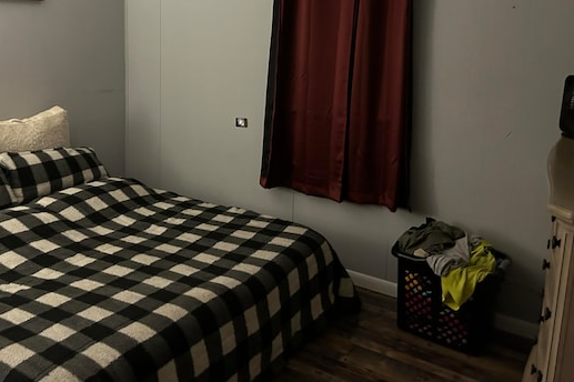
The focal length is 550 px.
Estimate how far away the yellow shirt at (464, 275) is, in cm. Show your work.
Endpoints: (441, 301), (491, 252)
True size ≈ 33.0 cm
Size in the image = √((491 − 441)² + (301 − 252)²) = 70 px
Depth = focal length × true size ÷ size in the image = 550 × 33.0 ÷ 70 = 259.3 cm
